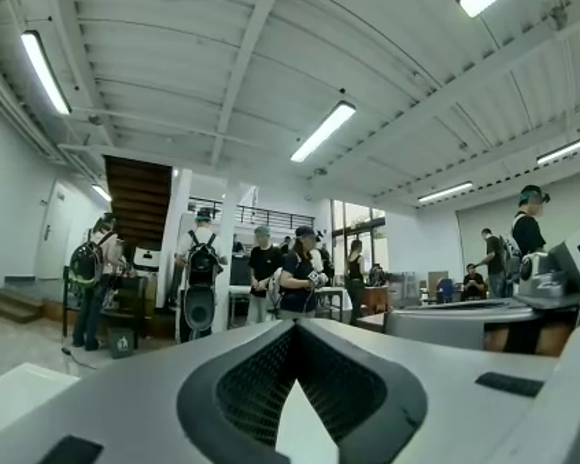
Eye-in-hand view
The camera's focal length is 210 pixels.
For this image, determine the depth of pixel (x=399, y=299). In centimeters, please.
518.6 cm
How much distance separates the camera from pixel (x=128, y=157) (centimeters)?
275.8 cm
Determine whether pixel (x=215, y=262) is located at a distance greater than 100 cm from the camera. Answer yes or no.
Yes
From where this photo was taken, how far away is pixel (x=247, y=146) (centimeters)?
299.2 cm
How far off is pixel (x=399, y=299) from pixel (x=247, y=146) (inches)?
209.8 in
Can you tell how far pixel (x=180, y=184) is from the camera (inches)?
131.0 in
